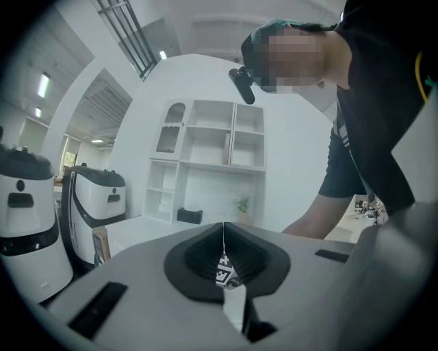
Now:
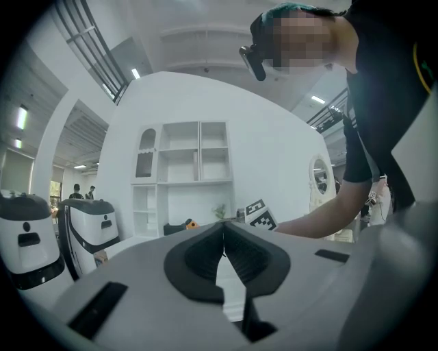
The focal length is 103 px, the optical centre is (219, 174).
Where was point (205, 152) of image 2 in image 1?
[238, 136]
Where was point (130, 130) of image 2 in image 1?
[155, 105]
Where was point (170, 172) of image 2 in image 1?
[194, 152]
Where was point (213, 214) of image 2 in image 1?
[234, 207]
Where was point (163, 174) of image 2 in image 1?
[187, 153]
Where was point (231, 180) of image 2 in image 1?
[264, 171]
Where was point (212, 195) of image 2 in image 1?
[237, 184]
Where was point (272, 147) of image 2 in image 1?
[305, 145]
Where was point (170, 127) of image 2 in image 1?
[201, 104]
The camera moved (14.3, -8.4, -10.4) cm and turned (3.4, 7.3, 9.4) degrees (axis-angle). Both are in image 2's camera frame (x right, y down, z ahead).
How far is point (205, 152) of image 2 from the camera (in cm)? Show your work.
In image 1: (238, 136)
Lens distortion: small
Corrected for the turn = (238, 136) rotated by (-3.4, -7.3, -9.4) degrees = (219, 142)
Shift in x = 219 − 205 = 14 px
Pixels from centre = 219 − 219 = 0 px
Depth = (focal length × move right − pixels from centre × move ahead) ÷ shift = (103 × 14.3 − 0 × (-10.4)) ÷ 14 = (1472.9 − 0) ÷ 14 = 1472.9 ÷ 14 = 105.2 cm
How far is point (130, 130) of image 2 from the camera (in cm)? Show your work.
In image 1: (155, 105)
Lens distortion: too large to triangulate
Depth ≈ 118.2 cm
